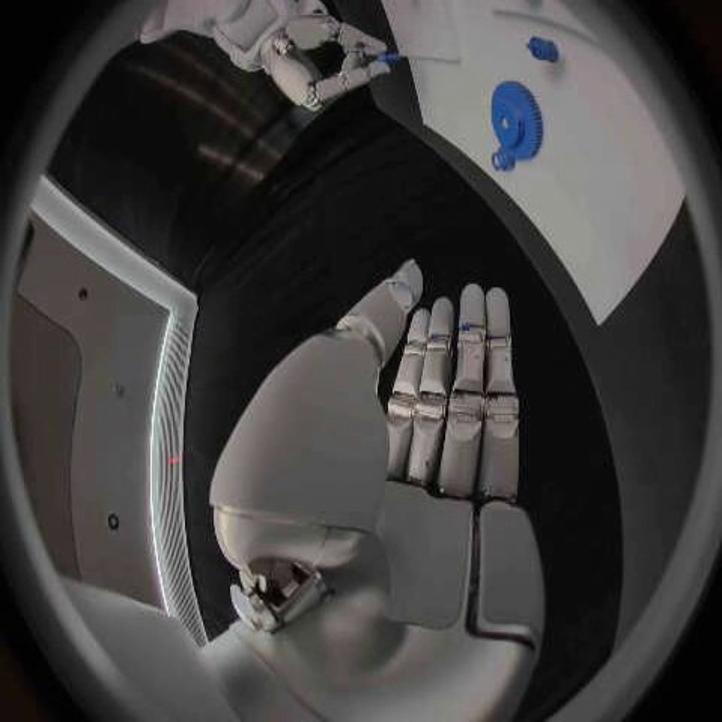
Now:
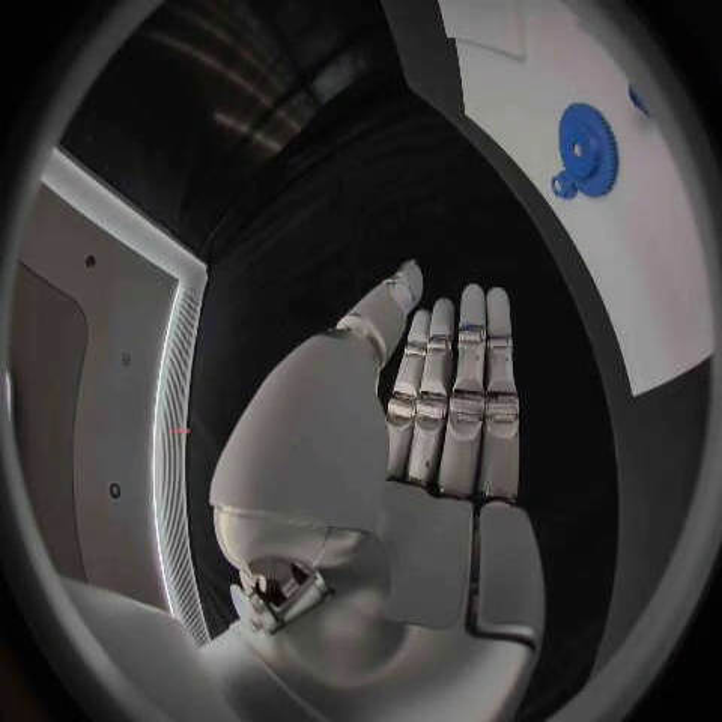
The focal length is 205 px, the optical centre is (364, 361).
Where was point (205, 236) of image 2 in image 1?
[193, 267]
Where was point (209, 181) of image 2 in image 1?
[197, 212]
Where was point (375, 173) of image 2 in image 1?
[353, 193]
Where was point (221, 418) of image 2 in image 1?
[217, 443]
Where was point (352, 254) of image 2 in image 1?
[335, 271]
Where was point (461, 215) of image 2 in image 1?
[435, 222]
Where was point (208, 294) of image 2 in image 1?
[199, 323]
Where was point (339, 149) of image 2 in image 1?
[318, 174]
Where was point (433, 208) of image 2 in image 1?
[409, 218]
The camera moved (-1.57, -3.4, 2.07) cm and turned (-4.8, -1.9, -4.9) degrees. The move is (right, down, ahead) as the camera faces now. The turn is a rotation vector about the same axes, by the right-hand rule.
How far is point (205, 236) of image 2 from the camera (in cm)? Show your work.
Same point in image 1: (193, 267)
Lens distortion: too large to triangulate
Depth by eye ≈ 111.0 cm
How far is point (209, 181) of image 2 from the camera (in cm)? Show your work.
Same point in image 1: (197, 212)
Lens distortion: too large to triangulate
Depth by eye ≈ 82.4 cm
